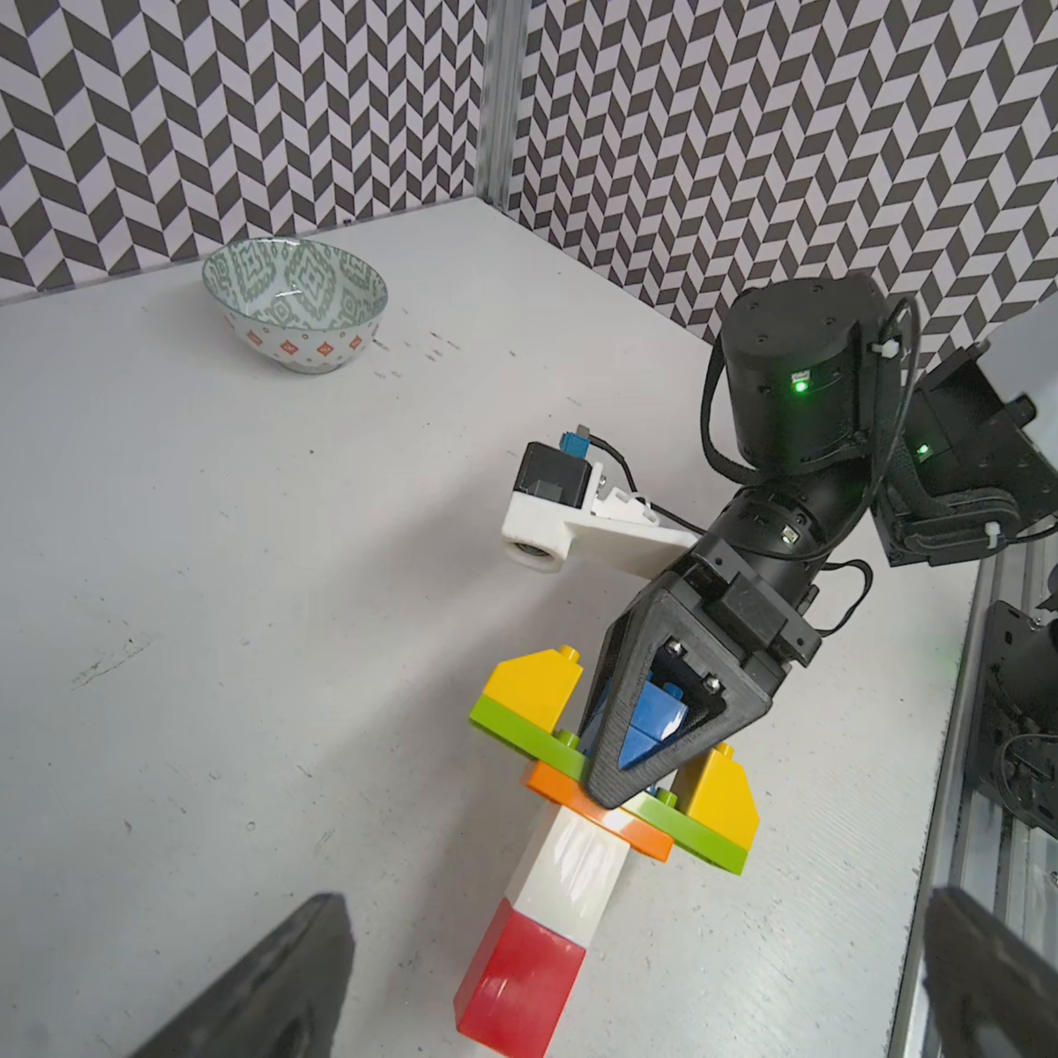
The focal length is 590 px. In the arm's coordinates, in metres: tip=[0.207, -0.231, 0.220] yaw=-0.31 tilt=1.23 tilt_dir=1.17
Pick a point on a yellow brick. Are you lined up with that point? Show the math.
Yellow brick: at (534, 681)
Spot straight below the gripper: (493, 1025)
Gap right in the image ≈ 0.000 m
Gap up in the image ≈ 0.100 m
Image right, in the arm's axes = (cos(yaw), sin(yaw)) = (cos(-0.31), sin(-0.31)) = (0.952, -0.305)
Image up, in the arm's axes = (-sin(yaw), cos(yaw)) = (0.305, 0.952)
Move = gap right · image right + gap up · image up = 0.000 · (0.952, -0.305) + 0.100 · (0.305, 0.952) = (0.030, 0.095) m
Goal = tip + move = (0.207, -0.231) + (0.030, 0.095) = (0.237, -0.136) m
Length of the move = √(0.030² + 0.095²) = 0.100 m
Lined up (within 0.02 m)? 0.100 ≥ 0.02, so no
